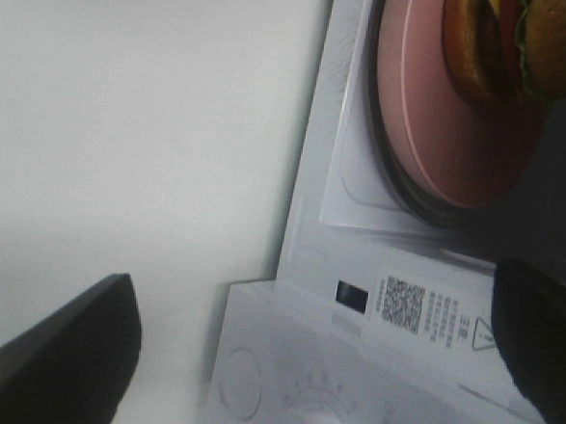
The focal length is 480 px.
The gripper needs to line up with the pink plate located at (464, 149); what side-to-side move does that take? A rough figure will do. right by 5 in
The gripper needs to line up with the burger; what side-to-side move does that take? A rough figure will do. right by 5 in
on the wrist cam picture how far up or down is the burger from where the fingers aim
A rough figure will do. up by 2 in
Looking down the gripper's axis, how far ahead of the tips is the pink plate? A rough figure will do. approximately 9 in
